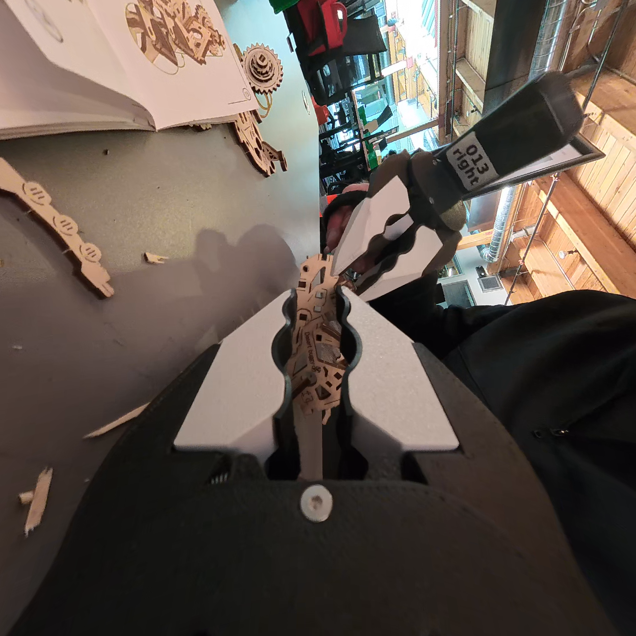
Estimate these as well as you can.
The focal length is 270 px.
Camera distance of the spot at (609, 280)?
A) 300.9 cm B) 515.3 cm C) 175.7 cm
A

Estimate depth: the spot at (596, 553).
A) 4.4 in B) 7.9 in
B

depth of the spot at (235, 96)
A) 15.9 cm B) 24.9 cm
A

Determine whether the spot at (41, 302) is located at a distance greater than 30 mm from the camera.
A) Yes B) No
A

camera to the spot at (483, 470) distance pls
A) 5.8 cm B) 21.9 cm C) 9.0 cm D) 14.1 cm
A

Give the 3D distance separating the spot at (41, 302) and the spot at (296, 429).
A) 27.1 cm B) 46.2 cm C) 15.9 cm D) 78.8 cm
C

